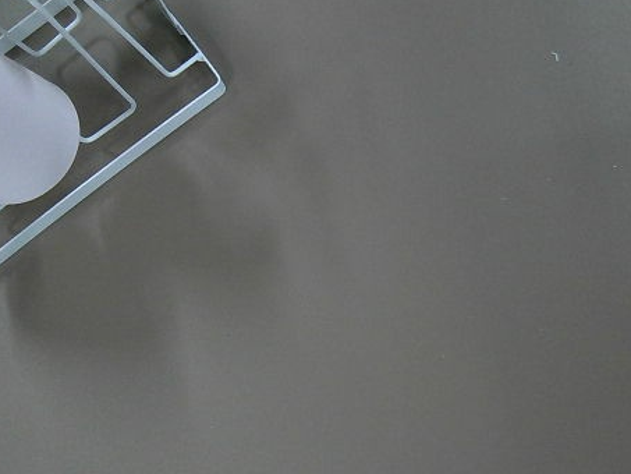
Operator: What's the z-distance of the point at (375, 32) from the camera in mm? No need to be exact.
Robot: roughly 453 mm
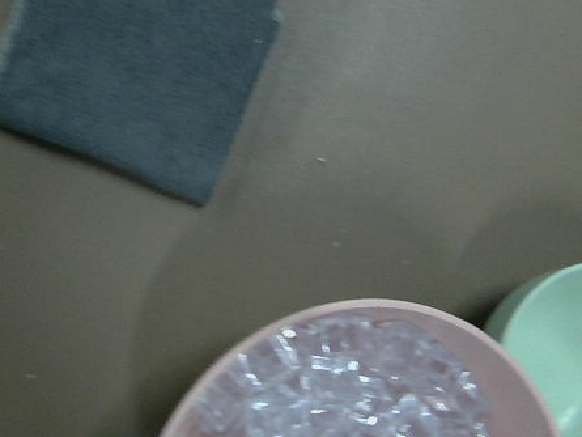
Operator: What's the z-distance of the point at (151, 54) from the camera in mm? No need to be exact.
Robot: roughly 330 mm
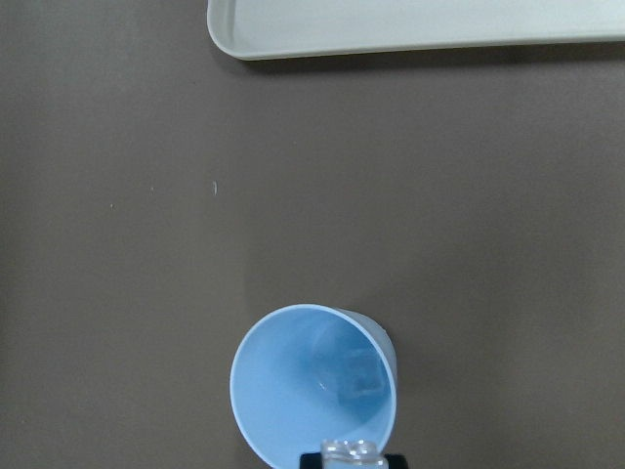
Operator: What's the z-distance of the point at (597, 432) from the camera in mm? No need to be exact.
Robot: roughly 228 mm
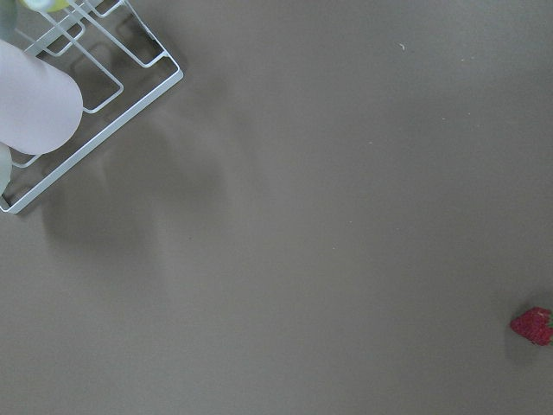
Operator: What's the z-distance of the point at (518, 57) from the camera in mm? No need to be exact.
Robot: roughly 393 mm
